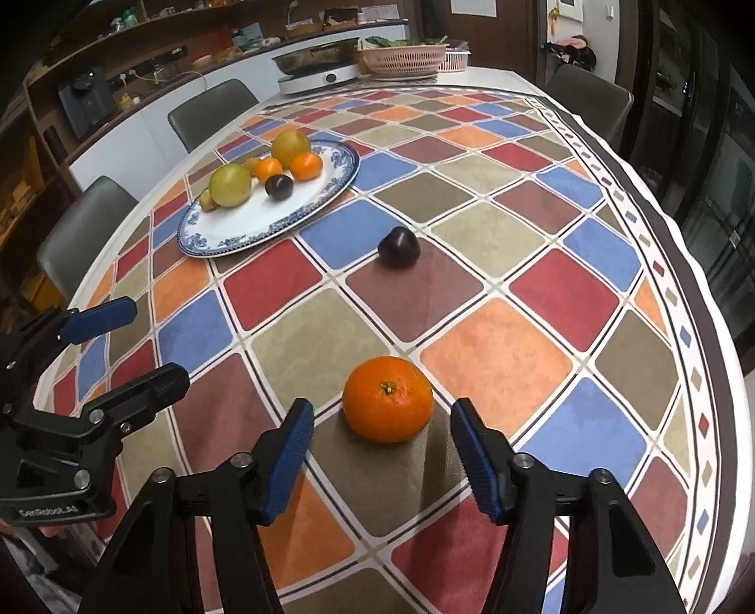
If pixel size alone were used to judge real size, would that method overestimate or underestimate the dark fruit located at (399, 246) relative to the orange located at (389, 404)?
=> underestimate
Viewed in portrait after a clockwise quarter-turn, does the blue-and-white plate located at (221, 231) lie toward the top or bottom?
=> top
